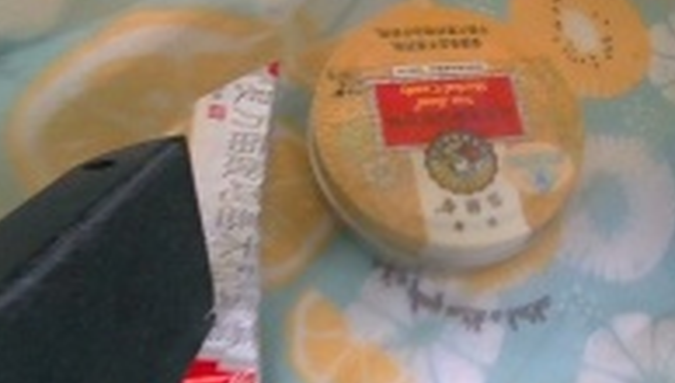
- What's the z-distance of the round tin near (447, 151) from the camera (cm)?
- That's 18.6 centimeters.
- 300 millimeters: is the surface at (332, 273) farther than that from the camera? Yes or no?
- No.
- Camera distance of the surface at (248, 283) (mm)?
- I'd say 175 millimeters.
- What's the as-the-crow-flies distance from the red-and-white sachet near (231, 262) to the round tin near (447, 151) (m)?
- About 0.057 meters, straight-line.
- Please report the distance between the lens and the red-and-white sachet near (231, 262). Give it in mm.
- Approximately 176 millimeters.
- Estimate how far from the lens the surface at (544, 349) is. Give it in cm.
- 18.7 centimeters.
